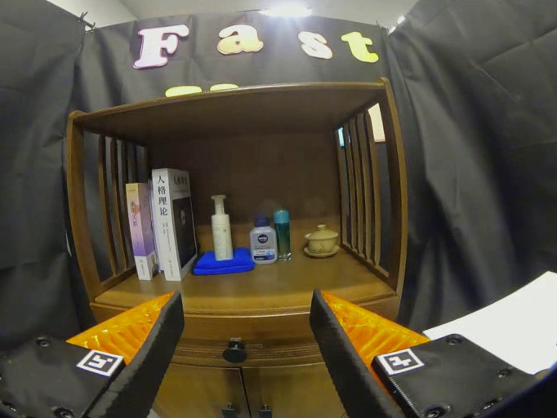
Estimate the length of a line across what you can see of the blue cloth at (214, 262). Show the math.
Actual span ≈ 12.6 cm
Opposite edges: (194, 265), (251, 258)
Span in the image = √((251 − 194)² + (265 − 258)²) = 57 px
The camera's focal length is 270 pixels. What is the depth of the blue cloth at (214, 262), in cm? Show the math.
Depth = focal length × actual span ÷ span in the image = 270 × 12.6 ÷ 57 = 59.7 cm
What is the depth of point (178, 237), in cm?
53.6
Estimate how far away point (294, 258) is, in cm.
62.8
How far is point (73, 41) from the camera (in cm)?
94.6
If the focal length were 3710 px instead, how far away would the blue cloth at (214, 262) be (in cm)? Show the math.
Depth = focal length × actual span ÷ span in the image = 3710 × 12.6 ÷ 57 = 820.1 cm
